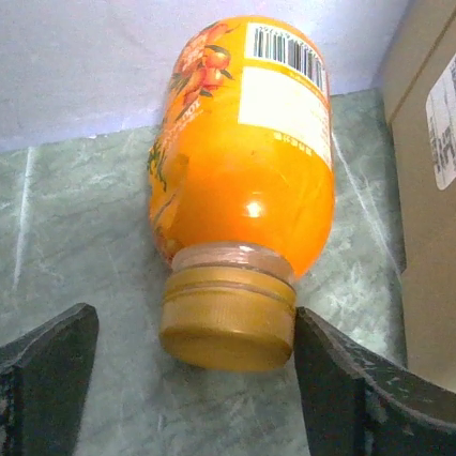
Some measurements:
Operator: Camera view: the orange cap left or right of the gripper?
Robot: right
